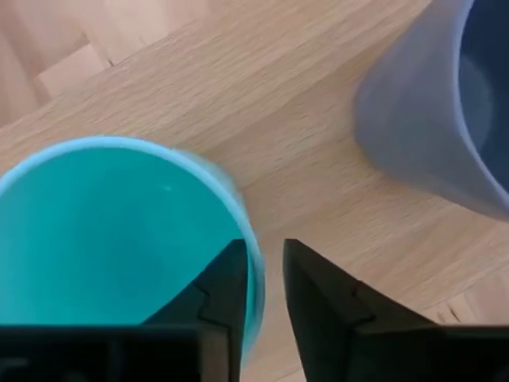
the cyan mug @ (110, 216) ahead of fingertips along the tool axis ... 5.3cm
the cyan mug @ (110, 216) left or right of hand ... left
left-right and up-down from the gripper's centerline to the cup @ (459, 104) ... right: 4.3cm, up: 4.7cm
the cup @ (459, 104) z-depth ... 8.2cm
